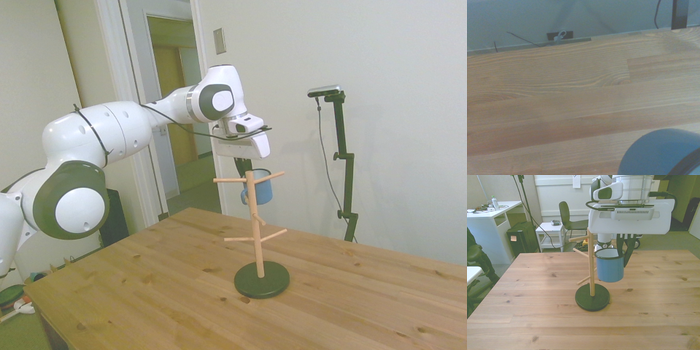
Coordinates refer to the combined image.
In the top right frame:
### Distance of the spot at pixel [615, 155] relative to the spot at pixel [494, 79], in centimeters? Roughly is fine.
approximately 24 centimeters

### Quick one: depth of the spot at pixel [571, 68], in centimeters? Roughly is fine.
approximately 41 centimeters

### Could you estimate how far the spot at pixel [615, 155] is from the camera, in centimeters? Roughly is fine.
approximately 38 centimeters

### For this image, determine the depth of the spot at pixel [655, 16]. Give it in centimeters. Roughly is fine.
approximately 90 centimeters

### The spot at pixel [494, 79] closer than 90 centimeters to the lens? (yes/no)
yes

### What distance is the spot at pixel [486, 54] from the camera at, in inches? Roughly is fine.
approximately 16 inches

